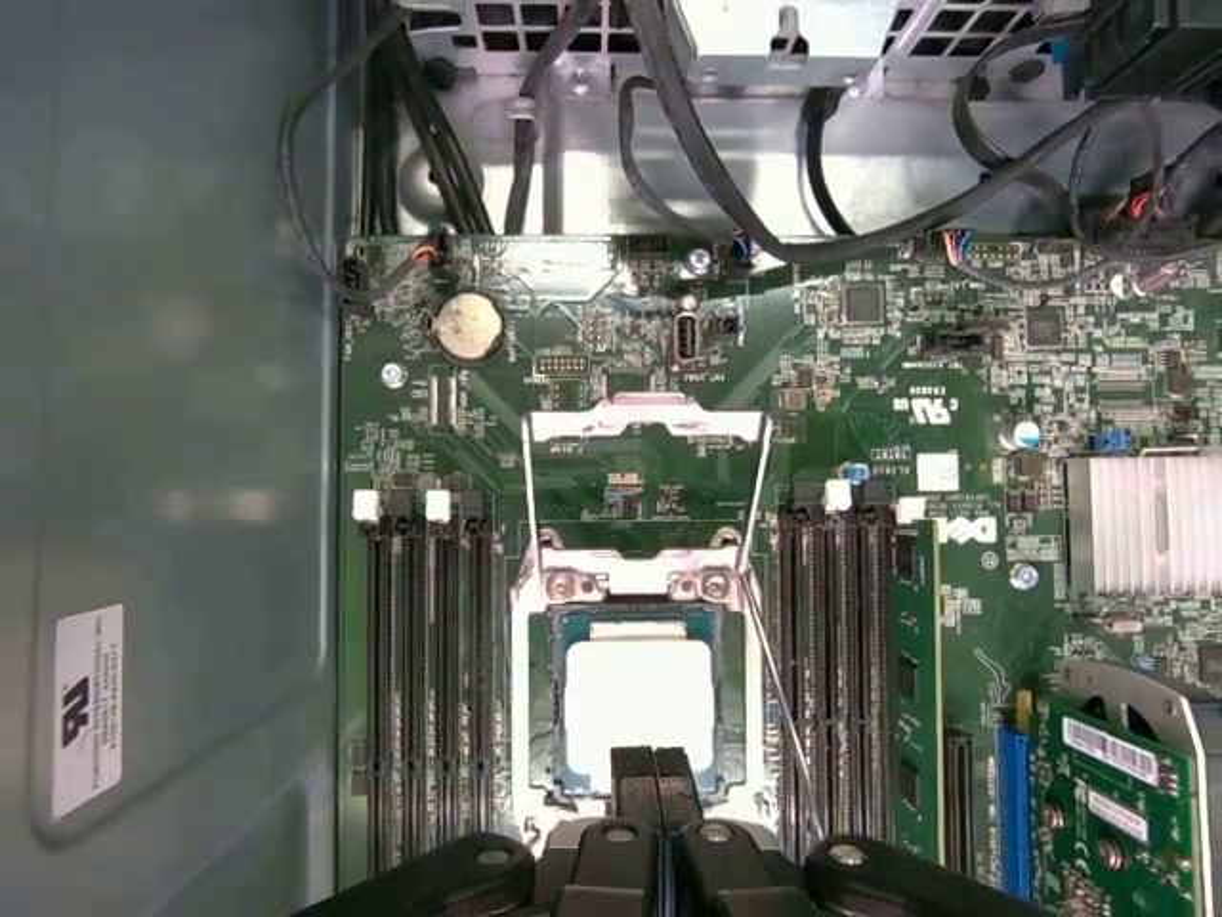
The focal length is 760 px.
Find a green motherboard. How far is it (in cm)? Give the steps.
Position in the image: (621, 449)
Edges: (338, 568), (1080, 578)
Size in pixels = √((1080 − 338)² + (578 − 568)²) = 742 px
Physical size ≈ 22.8 cm
Distance from the camera = focal length × physical size / size in pixels = 760 × 22.8 / 742 = 23.4 cm
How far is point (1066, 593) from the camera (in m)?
0.234
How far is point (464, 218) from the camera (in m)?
0.246
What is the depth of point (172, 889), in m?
0.144
